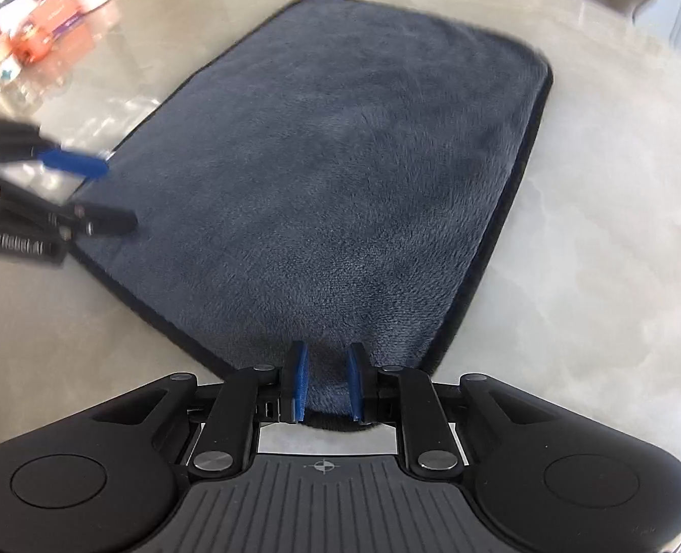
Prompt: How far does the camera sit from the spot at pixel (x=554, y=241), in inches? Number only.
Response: 7.4

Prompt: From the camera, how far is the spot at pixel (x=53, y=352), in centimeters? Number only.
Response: 18.2

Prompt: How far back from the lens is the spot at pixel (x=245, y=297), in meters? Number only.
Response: 0.181

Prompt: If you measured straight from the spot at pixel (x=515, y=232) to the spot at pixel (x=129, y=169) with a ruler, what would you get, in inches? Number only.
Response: 10.1

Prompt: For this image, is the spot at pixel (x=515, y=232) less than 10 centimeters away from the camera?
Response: nope

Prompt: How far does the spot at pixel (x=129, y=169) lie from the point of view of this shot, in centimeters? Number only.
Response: 23.5

